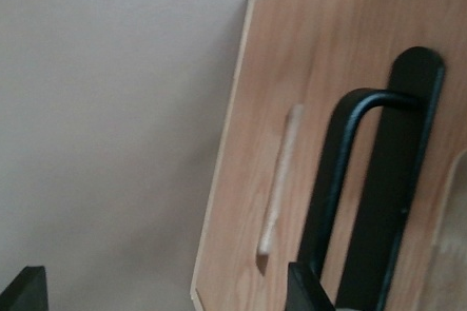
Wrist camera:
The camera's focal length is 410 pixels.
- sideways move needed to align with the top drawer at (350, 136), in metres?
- 0.074 metres to the right
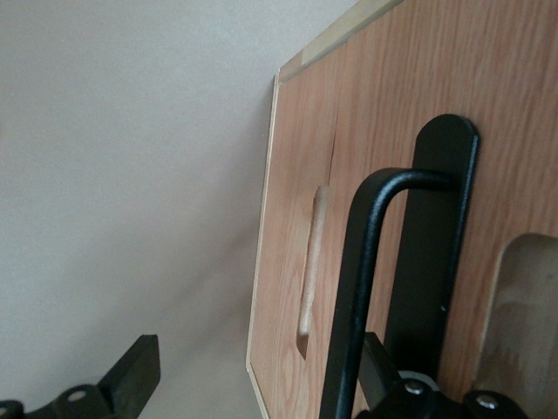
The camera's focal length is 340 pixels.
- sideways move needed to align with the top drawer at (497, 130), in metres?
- 0.080 metres to the right
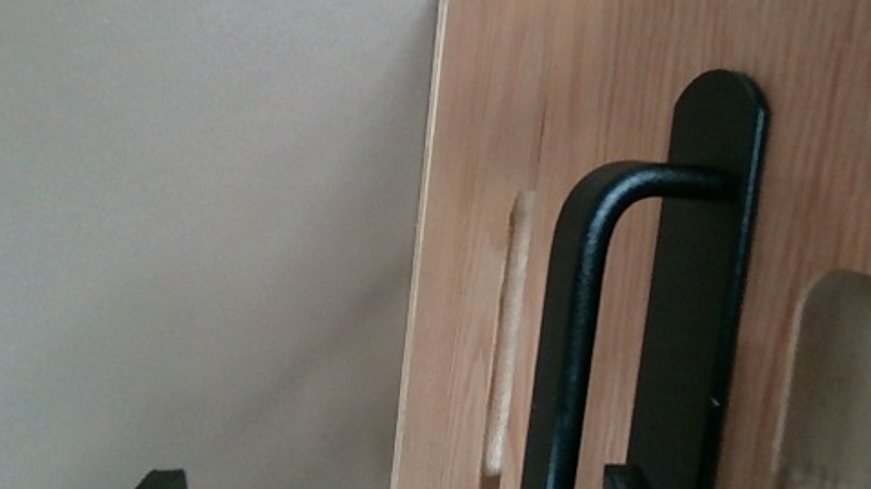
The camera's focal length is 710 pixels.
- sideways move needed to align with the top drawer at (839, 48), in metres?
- 0.081 metres to the right
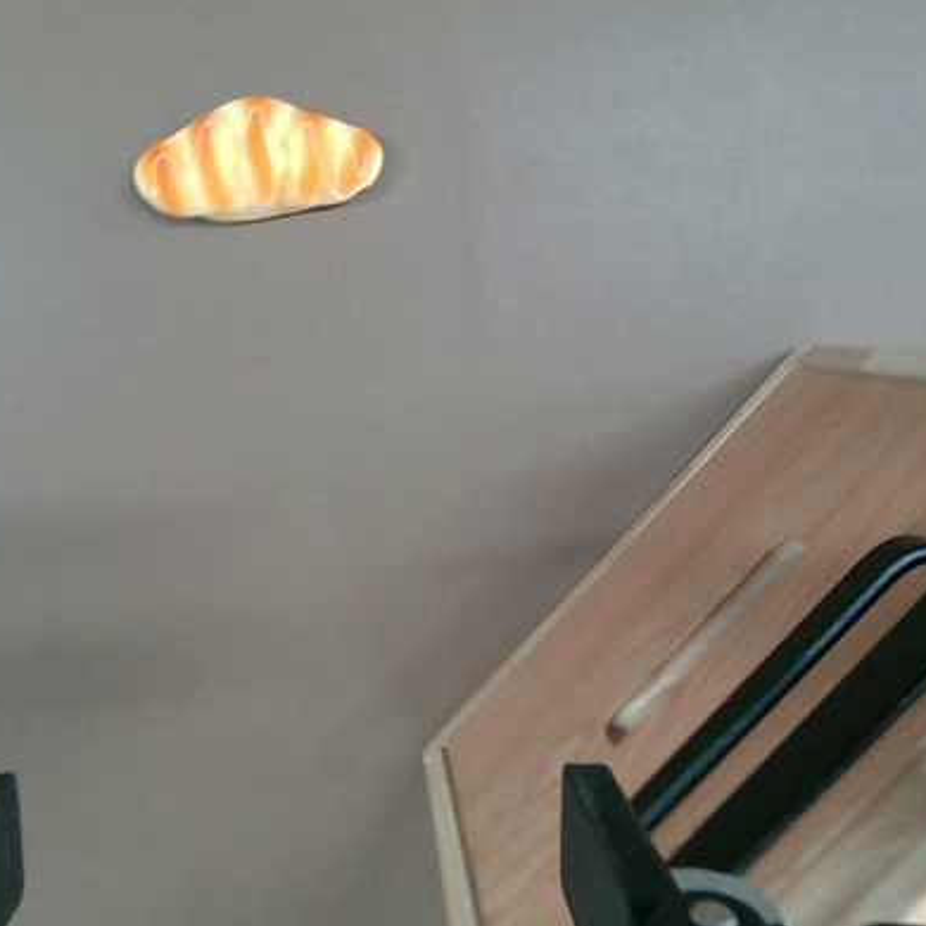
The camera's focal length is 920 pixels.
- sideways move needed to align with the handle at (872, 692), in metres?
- 0.182 metres to the right
